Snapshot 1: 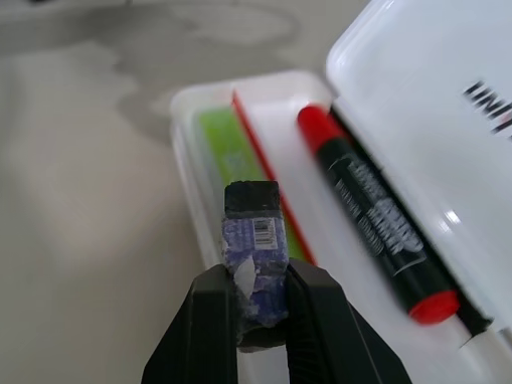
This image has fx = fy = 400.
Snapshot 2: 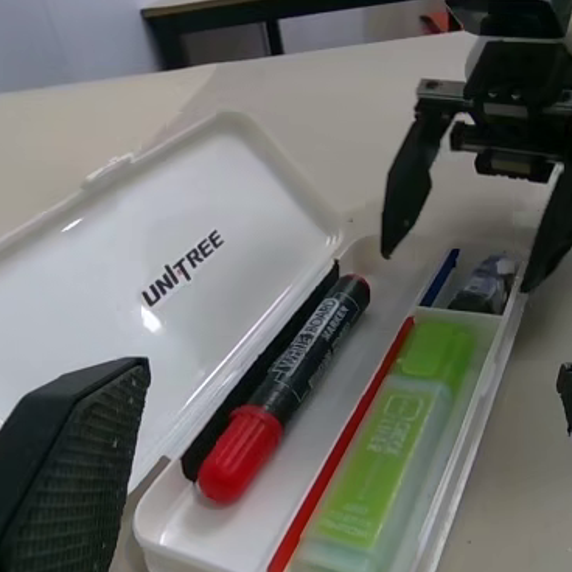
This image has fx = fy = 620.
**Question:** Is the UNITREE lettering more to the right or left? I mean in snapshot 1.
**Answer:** Right.

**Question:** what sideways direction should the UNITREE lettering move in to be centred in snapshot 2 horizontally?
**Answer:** Right.

